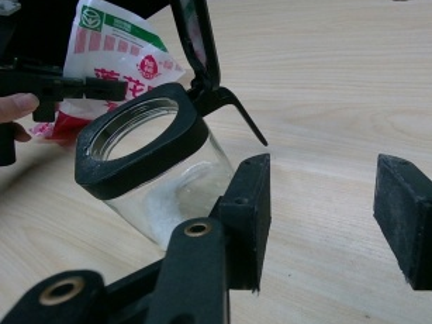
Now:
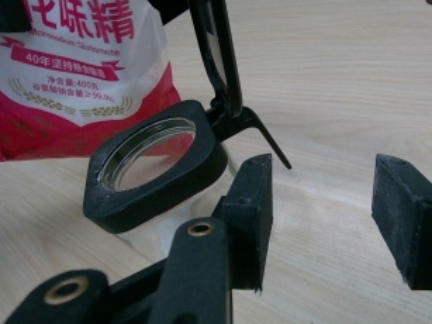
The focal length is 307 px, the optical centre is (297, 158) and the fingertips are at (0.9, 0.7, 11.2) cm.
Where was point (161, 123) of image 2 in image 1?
[146, 103]
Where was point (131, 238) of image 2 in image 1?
[120, 205]
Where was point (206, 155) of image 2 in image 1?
[188, 126]
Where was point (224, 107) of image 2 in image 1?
[204, 84]
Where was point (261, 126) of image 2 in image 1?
[238, 103]
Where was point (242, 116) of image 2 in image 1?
[220, 93]
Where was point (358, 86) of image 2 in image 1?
[327, 74]
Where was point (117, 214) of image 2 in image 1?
[108, 179]
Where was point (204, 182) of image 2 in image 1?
[188, 150]
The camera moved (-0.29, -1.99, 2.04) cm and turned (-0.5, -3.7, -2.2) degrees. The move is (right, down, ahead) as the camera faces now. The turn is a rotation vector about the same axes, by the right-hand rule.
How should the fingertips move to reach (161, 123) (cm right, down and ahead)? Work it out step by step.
Match in image 1: (146, 103)
Lens distortion: small
With the camera's turn undone = (146, 103) rotated by (0.5, 3.7, 2.2) degrees = (172, 97)
Parallax in y = 97 - 123 = -26 px
Pixels from centre = 97 - 158 = -61 px
Depth = (focal length * move down - pixels from centre * move ahead) / parallax = (307 * (-1.99) - (-61) * 2.04) / (-26) = (-610.93 - (-124.44)) / (-26) = -486.49 / (-26) = 18.7 cm
Right of the camera = (x - centre x) * depth / focal length = (161 - 297) * 18.7 / 307 = -8.3 cm
Down from the camera = (y - centre y) * depth / focal length = (123 - 158) * 18.7 / 307 = -2.1 cm
Offset = (right, down, depth) - fingertips = (-8.3, -2.1, 18.7) - (0.9, 0.7, 11.2) = (-9.2, -2.8, 7.5) cm
Between the fingers? no
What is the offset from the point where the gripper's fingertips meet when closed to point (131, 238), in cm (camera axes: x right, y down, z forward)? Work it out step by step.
Match in image 1: (120, 205)
Lens distortion: small
With the camera's turn undone = (120, 205) rotated by (0.5, 3.7, 2.2) degrees = (144, 194)
Parallax in y = 194 - 238 = -44 px
Pixels from centre = 194 - 158 = 36 px
Depth = (focal length * move down - pixels from centre * move ahead) / parallax = (307 * (-1.99) - 36 * 2.04) / (-44) = (-610.93 - 73.44) / (-44) = -684.37 / (-44) = 15.6 cm
Right of the camera = (x - centre x) * depth / focal length = (131 - 297) * 15.6 / 307 = -8.4 cm
Down from the camera = (y - centre y) * depth / focal length = (238 - 158) * 15.6 / 307 = 4.1 cm
Offset = (right, down, depth) - fingertips = (-8.4, 4.1, 15.6) - (0.9, 0.7, 11.2) = (-9.3, 3.4, 4.4) cm
Between the fingers? no
